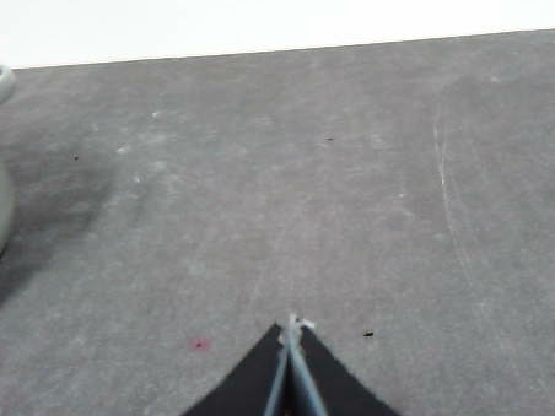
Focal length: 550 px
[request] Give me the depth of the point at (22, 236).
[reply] Approximately 39.2cm.
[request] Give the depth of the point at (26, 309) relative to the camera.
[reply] About 32.4cm from the camera.
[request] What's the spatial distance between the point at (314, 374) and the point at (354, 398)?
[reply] approx 1.0cm
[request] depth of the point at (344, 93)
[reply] Looks like 58.3cm.
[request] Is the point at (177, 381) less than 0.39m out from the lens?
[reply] yes
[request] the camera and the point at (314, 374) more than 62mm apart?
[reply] yes
